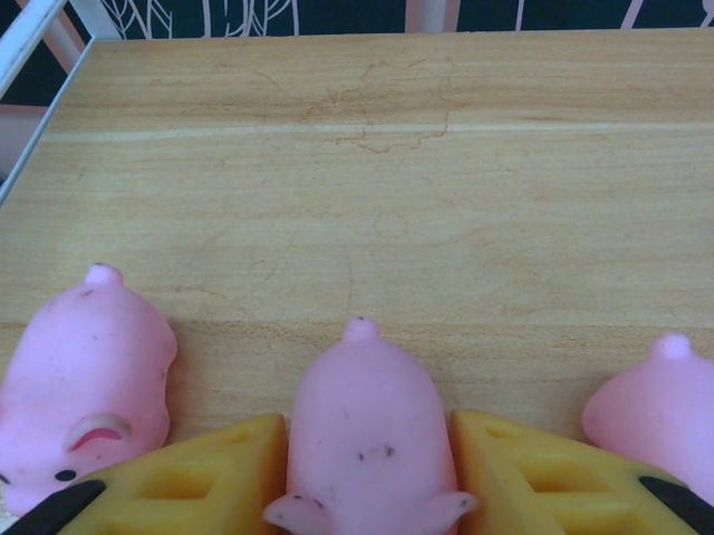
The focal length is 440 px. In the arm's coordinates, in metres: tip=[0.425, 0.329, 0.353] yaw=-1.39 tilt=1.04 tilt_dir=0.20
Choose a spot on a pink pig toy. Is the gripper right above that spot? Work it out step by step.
Pink pig toy: pixel (370, 463)
Going straight down, the gripper lands at: (366, 434)
Error right in the image ~ 0.002 m
Error up in the image ~ -0.008 m
Image right, in the arm's axes = (cos(yaw), sin(yaw)) = (cos(-1.39), sin(-1.39)) = (0.180, -0.984)
Image up, in the arm's axes = (-sin(yaw), cos(yaw)) = (0.984, 0.180)
Move = error right * image right + error up * image up = 0.002 * (0.180, -0.984) + (-0.008) * (0.984, 0.180) = (-0.008, -0.003) m
Goal = tip + move = (0.425, 0.329) + (-0.008, -0.003) = (0.417, 0.326) m
Length of the move = sqrt((-0.008)**2 + (-0.003)**2) = 0.009 m
Lined up (within 0.02 m)? 0.009 < 0.02, so yes
